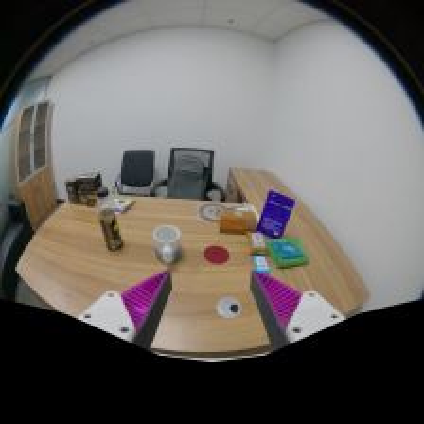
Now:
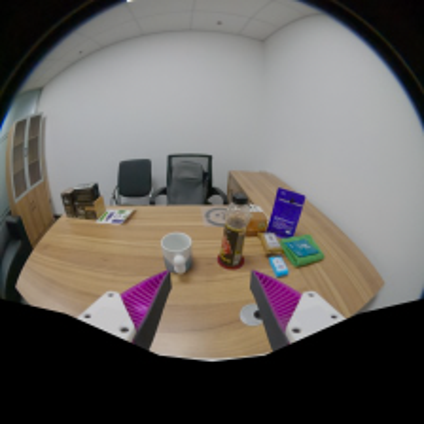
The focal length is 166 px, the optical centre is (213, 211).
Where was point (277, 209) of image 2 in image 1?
[267, 210]
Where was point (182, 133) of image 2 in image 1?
[187, 127]
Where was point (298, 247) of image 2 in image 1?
[283, 248]
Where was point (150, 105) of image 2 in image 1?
[157, 97]
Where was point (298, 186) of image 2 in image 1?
[295, 187]
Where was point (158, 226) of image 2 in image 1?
[154, 217]
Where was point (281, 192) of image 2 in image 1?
[272, 194]
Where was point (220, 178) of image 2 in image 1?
[221, 174]
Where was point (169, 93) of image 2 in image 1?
[176, 87]
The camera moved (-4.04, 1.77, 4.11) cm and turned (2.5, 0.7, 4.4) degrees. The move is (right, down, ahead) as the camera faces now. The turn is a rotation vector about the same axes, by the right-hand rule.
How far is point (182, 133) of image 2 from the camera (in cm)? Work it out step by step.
Match in image 1: (187, 127)
Lens distortion: too large to triangulate
Depth by eye: about 166.0 cm
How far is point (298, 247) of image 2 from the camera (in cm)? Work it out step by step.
Match in image 1: (283, 248)
Lens distortion: too large to triangulate
Depth by eye: about 54.8 cm
